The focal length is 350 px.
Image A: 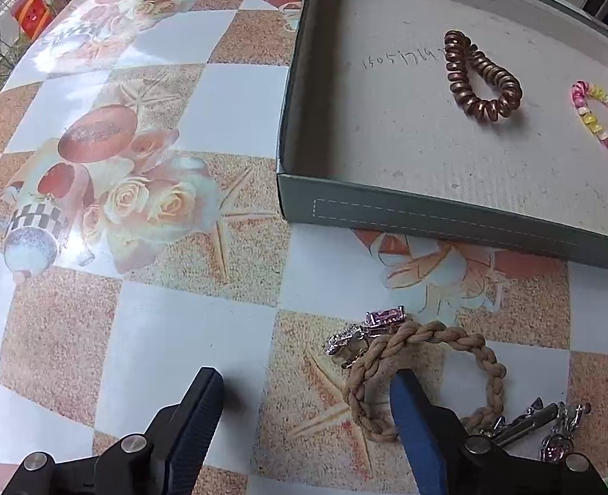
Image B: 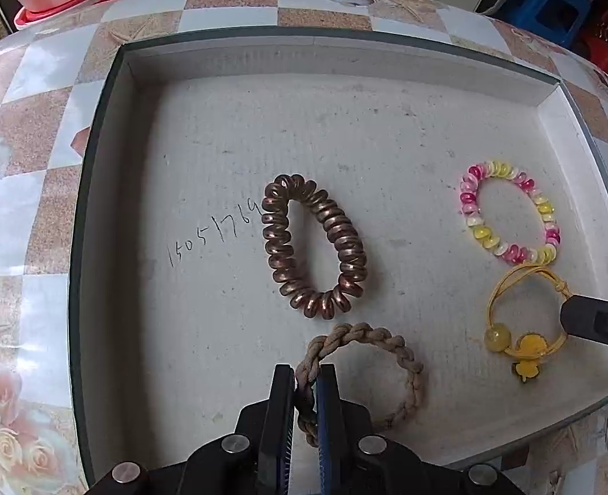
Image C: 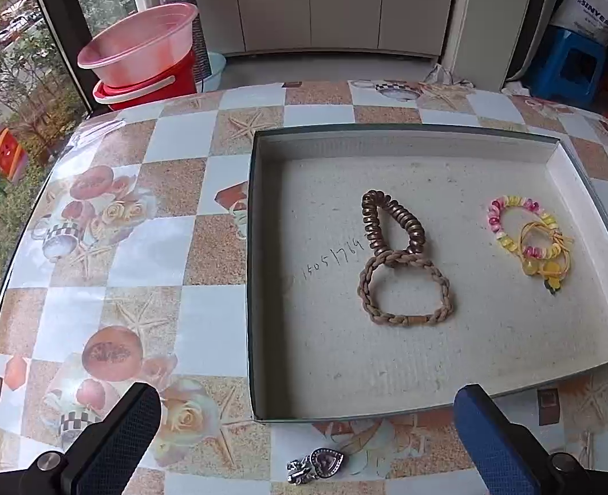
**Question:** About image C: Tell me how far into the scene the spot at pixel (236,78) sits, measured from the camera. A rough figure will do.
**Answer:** 1400 mm

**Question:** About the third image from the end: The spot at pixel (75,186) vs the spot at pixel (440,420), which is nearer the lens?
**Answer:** the spot at pixel (440,420)

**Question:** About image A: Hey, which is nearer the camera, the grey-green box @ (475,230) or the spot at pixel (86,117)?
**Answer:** the grey-green box @ (475,230)

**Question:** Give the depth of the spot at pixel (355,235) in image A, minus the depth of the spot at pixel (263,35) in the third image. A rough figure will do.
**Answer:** -1205 mm

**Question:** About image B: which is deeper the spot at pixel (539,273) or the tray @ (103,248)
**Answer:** the spot at pixel (539,273)

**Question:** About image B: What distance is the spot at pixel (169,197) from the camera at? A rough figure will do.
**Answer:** 156 mm

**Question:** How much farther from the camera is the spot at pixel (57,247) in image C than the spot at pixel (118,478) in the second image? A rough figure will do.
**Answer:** 208 mm

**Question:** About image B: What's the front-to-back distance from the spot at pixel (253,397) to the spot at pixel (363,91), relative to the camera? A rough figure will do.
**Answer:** 60 mm

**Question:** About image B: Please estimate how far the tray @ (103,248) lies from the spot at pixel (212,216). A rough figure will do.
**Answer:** 51 mm

